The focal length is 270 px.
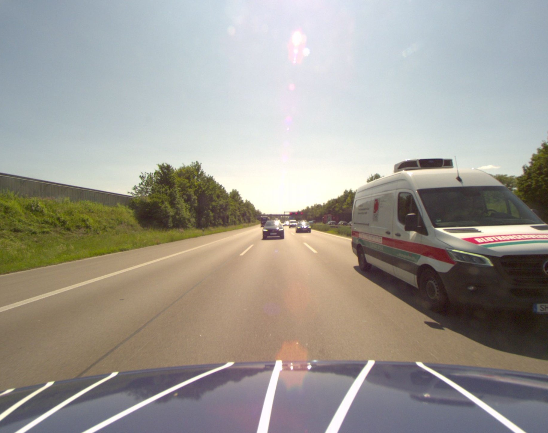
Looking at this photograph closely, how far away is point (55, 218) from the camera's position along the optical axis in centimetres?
2031

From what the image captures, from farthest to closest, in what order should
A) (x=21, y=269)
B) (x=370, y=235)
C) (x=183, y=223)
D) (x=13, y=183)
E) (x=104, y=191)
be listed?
(x=183, y=223) → (x=104, y=191) → (x=13, y=183) → (x=21, y=269) → (x=370, y=235)

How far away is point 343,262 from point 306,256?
224 cm

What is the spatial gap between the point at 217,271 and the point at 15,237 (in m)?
14.4

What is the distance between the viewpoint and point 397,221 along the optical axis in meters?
8.19

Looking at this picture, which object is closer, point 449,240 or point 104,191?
point 449,240

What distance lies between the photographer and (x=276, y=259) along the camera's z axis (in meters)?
11.6

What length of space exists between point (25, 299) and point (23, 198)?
18.5 metres

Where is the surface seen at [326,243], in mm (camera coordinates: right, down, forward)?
(3583, 1848, 18208)

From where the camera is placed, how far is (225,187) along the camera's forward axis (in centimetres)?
7534

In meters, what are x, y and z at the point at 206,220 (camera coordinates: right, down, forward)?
(-13.01, 0.91, 53.56)

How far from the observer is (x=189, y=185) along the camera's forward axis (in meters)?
47.9

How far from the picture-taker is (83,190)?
26509 millimetres

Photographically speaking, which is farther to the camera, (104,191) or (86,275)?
(104,191)

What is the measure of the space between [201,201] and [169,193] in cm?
1386

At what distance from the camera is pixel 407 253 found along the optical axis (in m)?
6.10

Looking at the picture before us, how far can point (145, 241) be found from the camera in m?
23.7

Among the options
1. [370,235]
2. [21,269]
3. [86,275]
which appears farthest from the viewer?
[21,269]

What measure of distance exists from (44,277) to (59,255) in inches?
196

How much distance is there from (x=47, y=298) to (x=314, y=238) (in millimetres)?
19365

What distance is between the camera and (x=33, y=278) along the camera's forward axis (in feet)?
31.9

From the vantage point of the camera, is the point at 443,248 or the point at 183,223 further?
the point at 183,223

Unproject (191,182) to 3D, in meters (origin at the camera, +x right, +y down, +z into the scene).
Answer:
(-14.50, -6.06, 49.13)
